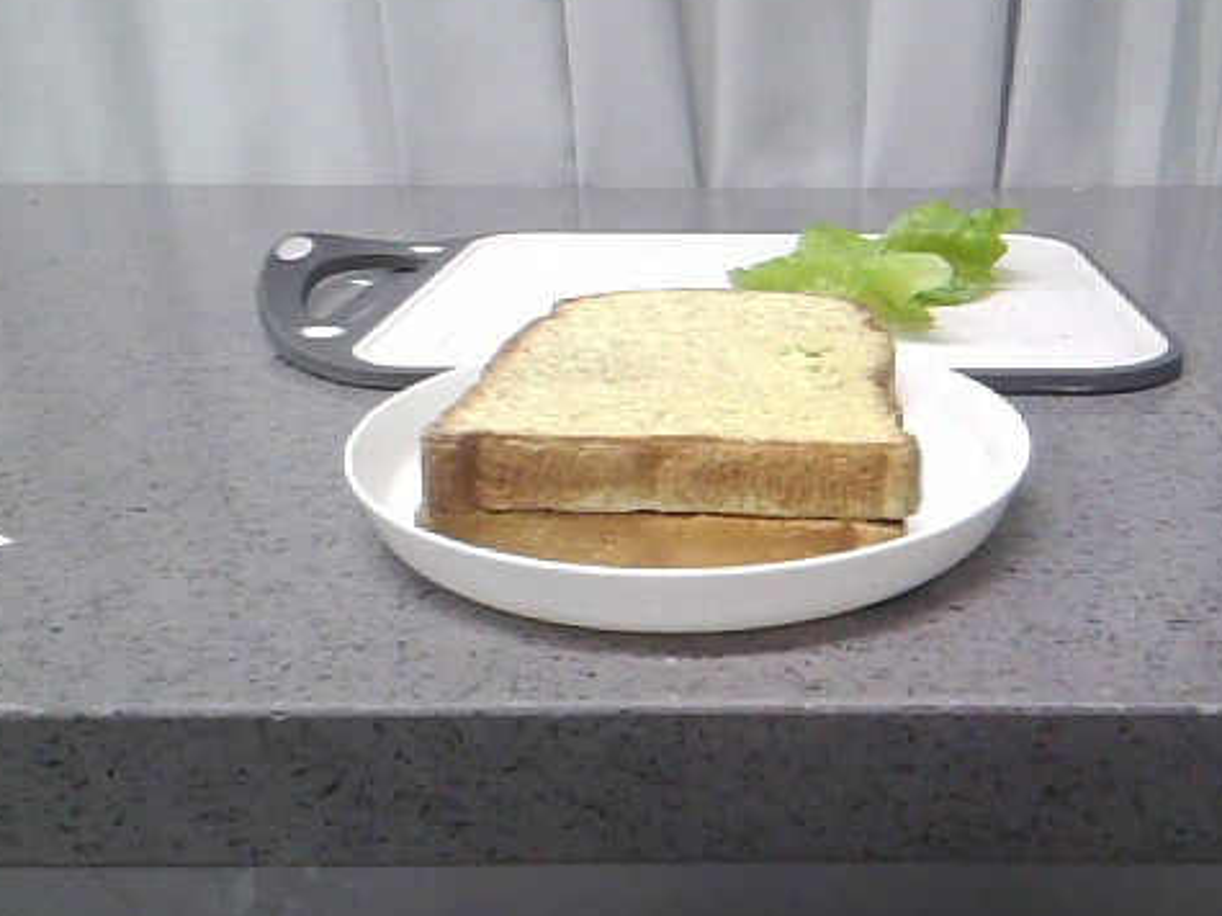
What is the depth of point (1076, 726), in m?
0.261
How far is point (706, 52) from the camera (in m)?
0.851
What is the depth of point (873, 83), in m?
0.829
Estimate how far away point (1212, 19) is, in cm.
84.3
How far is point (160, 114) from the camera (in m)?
0.847
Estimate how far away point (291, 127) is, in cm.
85.2
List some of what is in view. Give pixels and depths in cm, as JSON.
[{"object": "green lettuce leaf", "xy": [948, 253], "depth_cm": 53.4}, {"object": "white pleated curtain", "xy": [75, 52], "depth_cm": 81.9}, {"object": "white round plate", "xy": [966, 443], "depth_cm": 37.5}]
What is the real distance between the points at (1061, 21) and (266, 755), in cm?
72.1
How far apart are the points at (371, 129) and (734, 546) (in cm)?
65.7
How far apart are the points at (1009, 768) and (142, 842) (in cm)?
18.5
